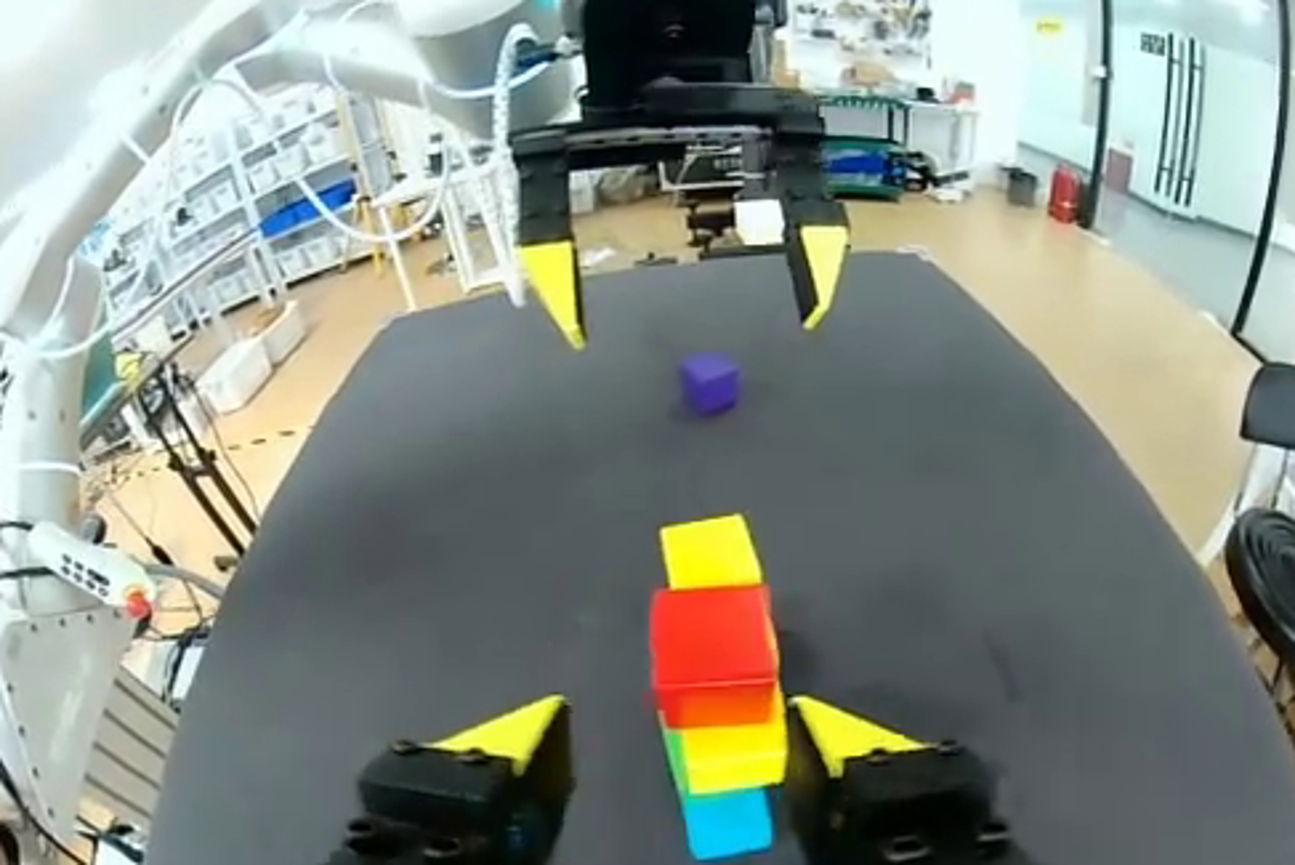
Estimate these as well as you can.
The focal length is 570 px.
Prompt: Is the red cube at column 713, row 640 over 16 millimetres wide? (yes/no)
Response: Yes

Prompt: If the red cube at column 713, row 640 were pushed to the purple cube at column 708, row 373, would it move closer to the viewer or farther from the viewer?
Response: farther

